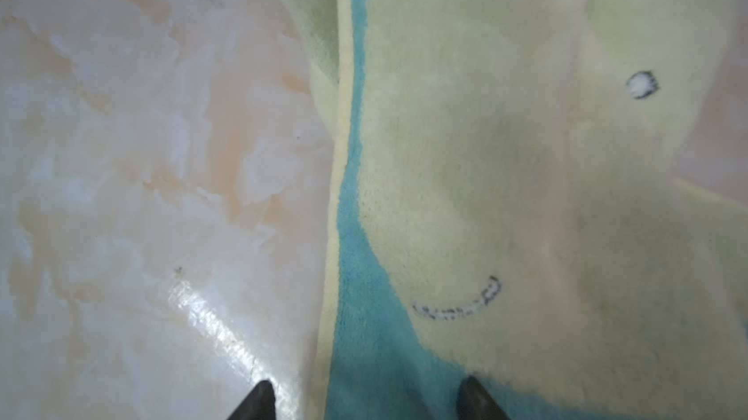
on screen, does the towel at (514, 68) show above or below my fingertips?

Above.

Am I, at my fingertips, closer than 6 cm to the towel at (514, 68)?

No.

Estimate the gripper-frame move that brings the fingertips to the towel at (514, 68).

5.6 cm right; 8.6 cm up; 5.9 cm forward.

